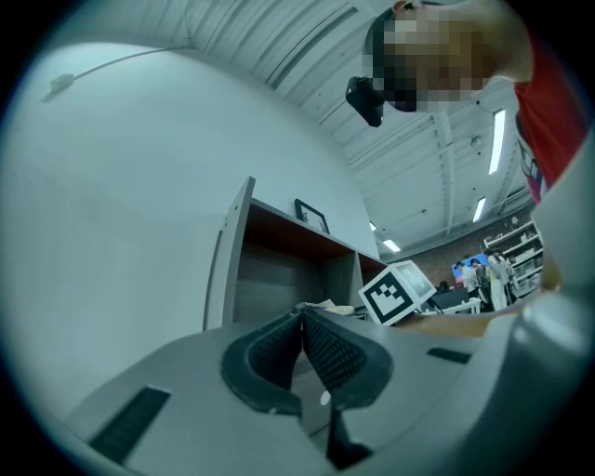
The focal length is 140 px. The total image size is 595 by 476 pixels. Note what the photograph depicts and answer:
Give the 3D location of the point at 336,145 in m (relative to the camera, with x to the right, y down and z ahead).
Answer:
(0.417, -1.035, 1.375)

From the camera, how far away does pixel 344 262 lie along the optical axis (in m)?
0.384

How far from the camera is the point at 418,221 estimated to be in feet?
9.817

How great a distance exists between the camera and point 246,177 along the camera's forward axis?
1.273ft

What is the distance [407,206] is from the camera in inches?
100.01

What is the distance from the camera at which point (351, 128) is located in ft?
4.455

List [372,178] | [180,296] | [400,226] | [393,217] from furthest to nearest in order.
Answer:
1. [400,226]
2. [393,217]
3. [372,178]
4. [180,296]

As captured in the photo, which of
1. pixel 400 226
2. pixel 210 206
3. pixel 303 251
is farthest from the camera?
pixel 400 226

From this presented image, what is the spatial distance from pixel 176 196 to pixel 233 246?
0.226 metres

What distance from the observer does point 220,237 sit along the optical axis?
0.268 m

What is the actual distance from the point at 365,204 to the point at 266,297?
277.8 centimetres

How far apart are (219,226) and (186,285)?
0.460ft

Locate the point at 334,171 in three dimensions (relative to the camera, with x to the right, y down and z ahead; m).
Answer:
(0.255, -0.478, 0.935)

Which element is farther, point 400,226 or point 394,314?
point 400,226

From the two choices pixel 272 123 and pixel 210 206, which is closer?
pixel 210 206

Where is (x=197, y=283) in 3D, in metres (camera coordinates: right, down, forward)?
(-0.183, 0.082, 0.215)

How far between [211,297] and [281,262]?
7.34 inches

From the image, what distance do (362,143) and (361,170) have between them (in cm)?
44.1

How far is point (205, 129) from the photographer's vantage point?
0.341 m

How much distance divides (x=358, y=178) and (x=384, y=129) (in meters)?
0.814

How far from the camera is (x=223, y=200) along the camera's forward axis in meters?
0.313

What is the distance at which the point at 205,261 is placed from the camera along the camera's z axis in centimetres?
24.0

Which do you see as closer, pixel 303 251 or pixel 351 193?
pixel 303 251
